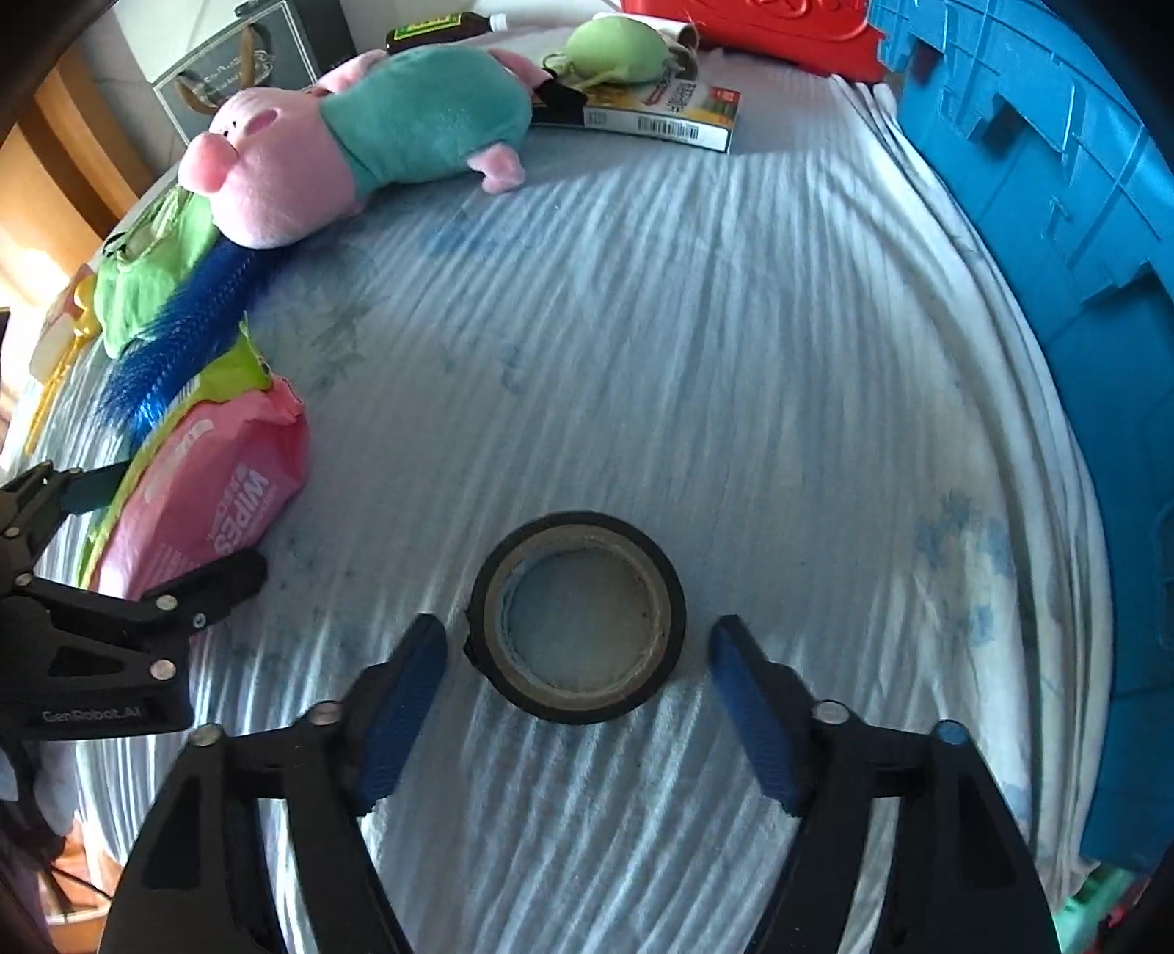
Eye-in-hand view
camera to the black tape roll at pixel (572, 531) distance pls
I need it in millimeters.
114 millimeters
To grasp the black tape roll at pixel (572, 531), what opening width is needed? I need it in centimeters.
5 centimeters
